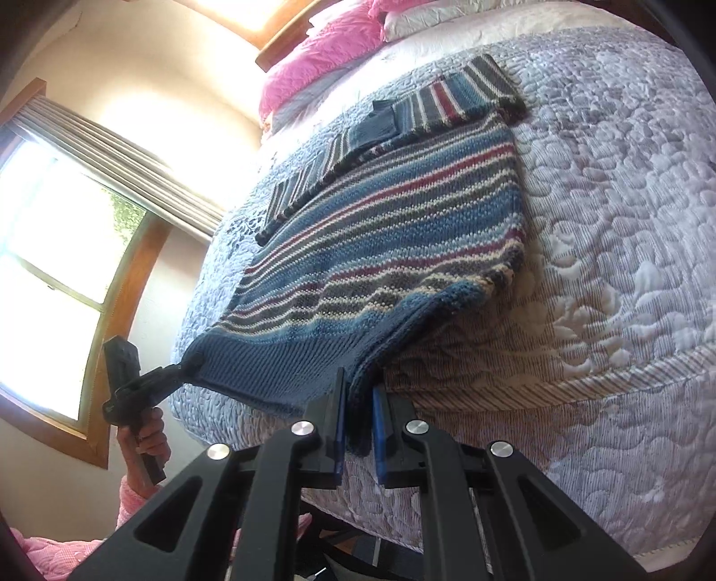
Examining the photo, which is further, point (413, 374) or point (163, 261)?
point (163, 261)

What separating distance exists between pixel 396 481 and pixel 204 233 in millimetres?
1629

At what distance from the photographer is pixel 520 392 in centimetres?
14.8

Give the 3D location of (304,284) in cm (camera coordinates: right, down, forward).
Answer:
(-6.7, -2.5, 34.1)

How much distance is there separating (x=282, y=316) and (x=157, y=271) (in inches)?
54.87

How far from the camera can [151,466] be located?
0.823ft

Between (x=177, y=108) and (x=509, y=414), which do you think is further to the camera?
(x=177, y=108)

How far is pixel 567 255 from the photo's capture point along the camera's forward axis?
144mm

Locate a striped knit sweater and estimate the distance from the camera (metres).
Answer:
(394,233), 0.265 metres

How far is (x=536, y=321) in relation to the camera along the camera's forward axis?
0.15m

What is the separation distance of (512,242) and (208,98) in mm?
2541

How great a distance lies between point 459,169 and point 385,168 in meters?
0.12

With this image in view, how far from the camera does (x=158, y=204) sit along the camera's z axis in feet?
3.78

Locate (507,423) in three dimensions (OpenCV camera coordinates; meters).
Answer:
(0.097, 0.078, 0.148)

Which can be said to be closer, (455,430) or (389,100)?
(455,430)

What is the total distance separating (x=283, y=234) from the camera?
1.517ft

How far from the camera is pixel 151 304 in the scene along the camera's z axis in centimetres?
120.6

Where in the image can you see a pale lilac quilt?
[603, 201]

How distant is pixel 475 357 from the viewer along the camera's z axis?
175 millimetres
